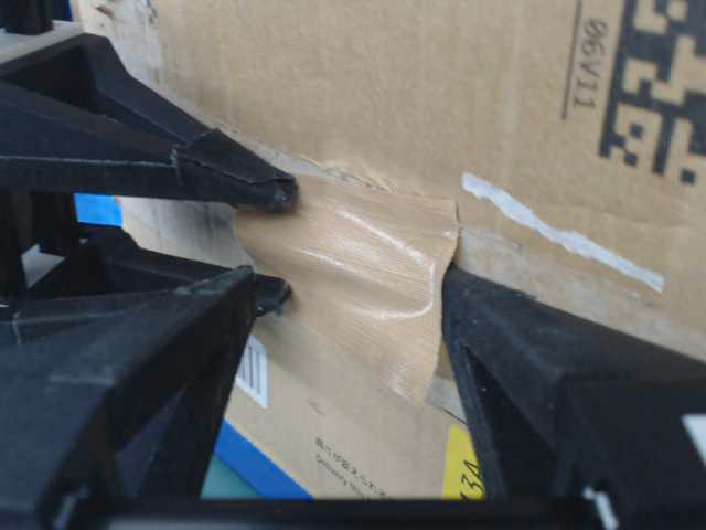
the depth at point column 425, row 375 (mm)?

Around 176 mm.

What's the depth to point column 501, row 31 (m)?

Somewhere near 0.135 m.

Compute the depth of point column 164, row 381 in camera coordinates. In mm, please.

Maybe 109 mm.

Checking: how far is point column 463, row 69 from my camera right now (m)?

That's 0.144 m.

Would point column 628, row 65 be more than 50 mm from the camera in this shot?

yes

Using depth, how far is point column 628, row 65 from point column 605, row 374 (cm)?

The distance is about 5.7 cm.

